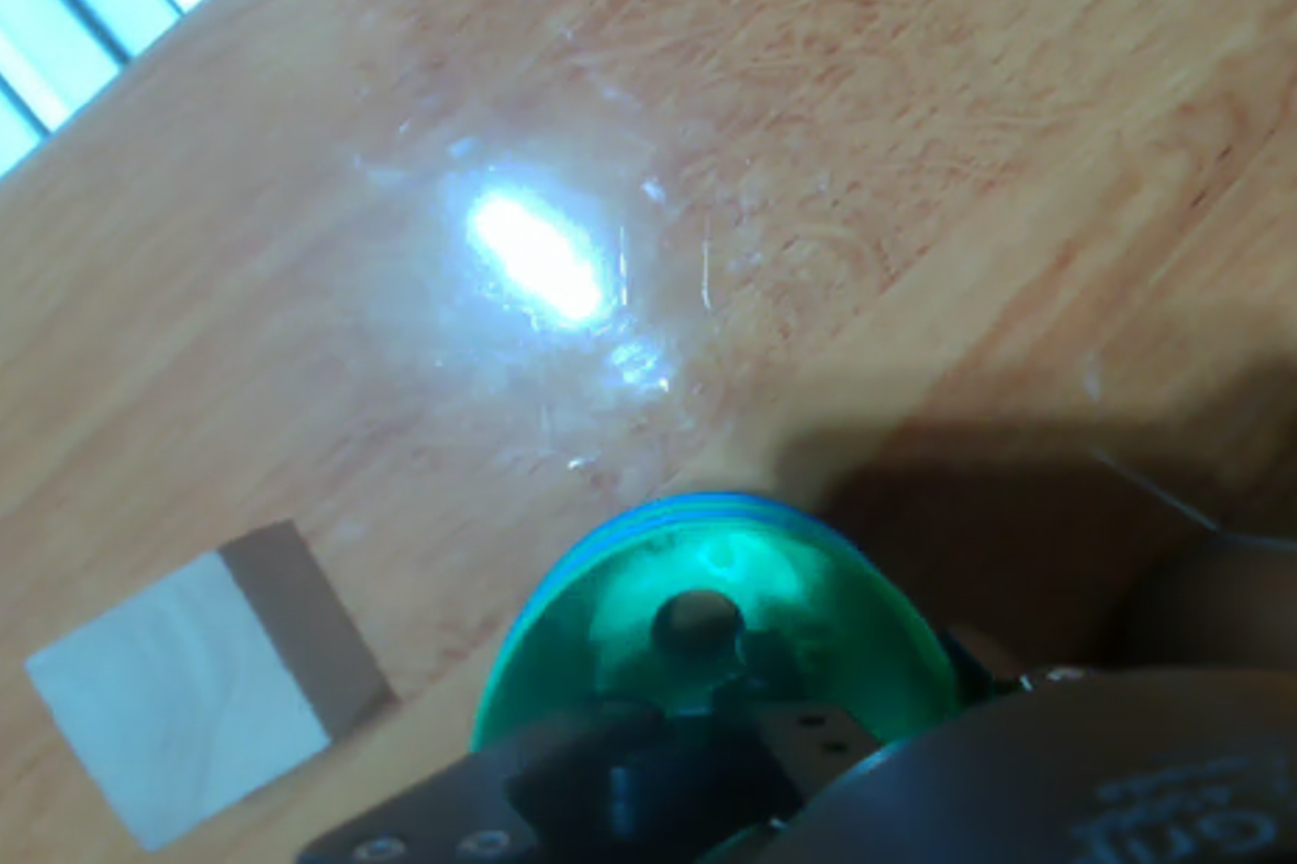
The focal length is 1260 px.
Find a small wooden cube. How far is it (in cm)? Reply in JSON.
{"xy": [216, 680], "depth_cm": 26.6}
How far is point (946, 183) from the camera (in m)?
0.317
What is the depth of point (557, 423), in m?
0.317
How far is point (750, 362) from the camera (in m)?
0.317
